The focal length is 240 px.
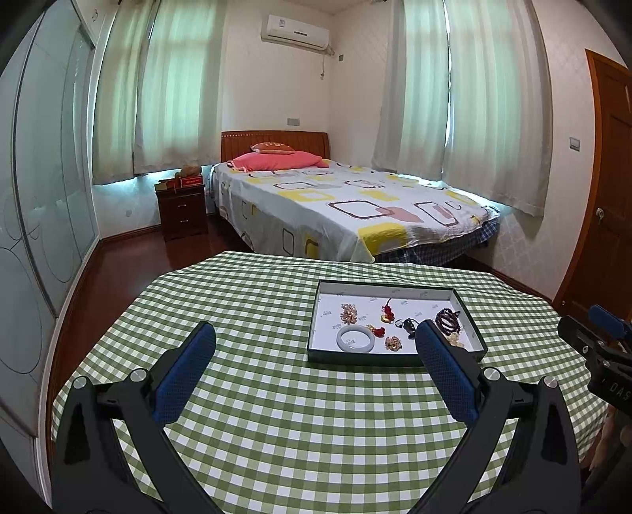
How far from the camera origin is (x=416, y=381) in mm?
340

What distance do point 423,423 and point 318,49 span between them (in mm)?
3496

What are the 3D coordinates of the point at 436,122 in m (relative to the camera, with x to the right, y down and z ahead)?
(0.994, -1.096, 1.630)

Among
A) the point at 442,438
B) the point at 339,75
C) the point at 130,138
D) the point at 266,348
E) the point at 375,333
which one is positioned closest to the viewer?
the point at 442,438

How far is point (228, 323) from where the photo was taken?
0.451m

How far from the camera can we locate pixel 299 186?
4.445ft

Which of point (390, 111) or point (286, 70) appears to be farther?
point (286, 70)

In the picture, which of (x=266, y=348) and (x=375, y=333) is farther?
(x=375, y=333)

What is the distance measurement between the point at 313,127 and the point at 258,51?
123.1 cm

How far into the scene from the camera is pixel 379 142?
2213 millimetres

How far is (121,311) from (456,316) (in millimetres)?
1657

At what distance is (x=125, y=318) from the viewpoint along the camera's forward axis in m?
0.411

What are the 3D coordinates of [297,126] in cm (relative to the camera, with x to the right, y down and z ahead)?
(-23.3, -157.5, 270.2)

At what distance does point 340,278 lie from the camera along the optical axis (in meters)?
0.620

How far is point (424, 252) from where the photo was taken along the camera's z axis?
97.3 centimetres

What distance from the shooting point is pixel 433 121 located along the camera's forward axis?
165.1cm

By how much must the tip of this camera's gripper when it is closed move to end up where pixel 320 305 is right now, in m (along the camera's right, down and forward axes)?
(0.009, 0.074, 0.389)

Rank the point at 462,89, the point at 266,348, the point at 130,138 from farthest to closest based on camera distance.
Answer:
1. the point at 130,138
2. the point at 462,89
3. the point at 266,348

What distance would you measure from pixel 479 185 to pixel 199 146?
2.528 meters

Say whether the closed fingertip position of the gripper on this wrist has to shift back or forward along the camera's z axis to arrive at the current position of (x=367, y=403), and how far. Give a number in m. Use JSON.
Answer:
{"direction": "forward", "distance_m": 0.177}

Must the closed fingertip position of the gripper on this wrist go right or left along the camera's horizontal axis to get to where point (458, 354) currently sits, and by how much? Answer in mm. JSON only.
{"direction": "right", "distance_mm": 57}

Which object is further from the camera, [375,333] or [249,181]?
[249,181]

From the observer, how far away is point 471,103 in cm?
133.0

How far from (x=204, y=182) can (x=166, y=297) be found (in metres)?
2.080

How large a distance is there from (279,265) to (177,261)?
4.505ft

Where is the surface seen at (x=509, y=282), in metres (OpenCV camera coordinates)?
(1.539, 0.216, 1.483)

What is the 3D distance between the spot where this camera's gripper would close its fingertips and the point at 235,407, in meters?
0.270
